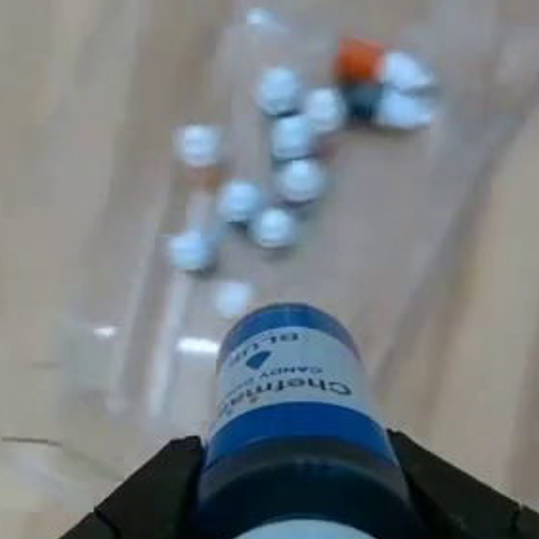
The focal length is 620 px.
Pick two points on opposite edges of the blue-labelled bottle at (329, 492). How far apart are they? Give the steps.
True size ≈ 2.6 cm
Endpoints: (197, 492), (408, 492)
Apparent size = 408 - 197 = 211 px
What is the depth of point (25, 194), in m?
0.337
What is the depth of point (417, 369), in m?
0.314
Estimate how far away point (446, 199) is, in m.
0.312
